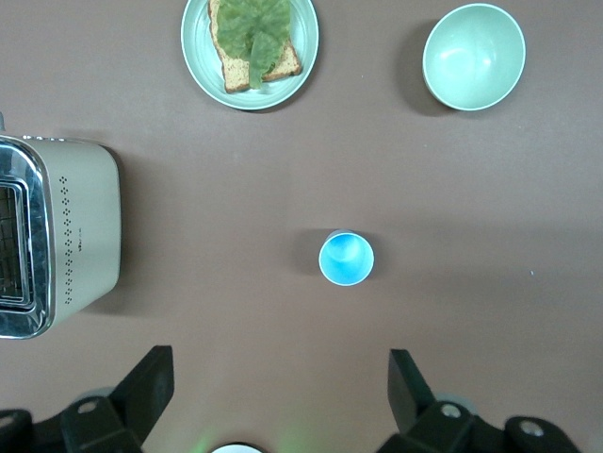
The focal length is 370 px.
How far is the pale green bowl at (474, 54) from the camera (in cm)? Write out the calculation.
Actual size ≈ 13.3 cm
Opposite edges: (423, 57), (525, 57)
Size in pixels = 525 - 423 = 102 px
Depth = focal length * actual size / size in pixels = 370 * 13.3 / 102 = 48.2 cm
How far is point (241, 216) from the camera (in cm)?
59.5
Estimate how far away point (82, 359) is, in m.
0.66
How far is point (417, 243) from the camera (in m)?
0.59
